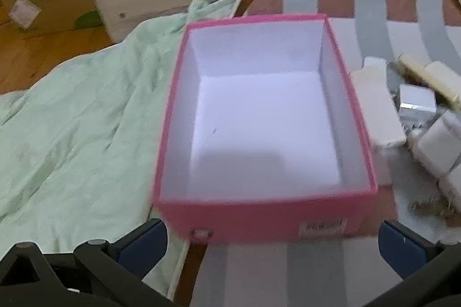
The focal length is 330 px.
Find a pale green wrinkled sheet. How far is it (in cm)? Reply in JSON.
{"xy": [51, 164], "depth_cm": 43.7}
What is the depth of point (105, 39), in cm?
67.9
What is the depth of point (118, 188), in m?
0.419
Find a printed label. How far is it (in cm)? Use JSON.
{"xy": [320, 228], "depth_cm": 33.1}
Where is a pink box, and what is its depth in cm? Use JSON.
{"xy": [266, 152], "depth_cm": 43.7}
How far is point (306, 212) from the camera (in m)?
0.299
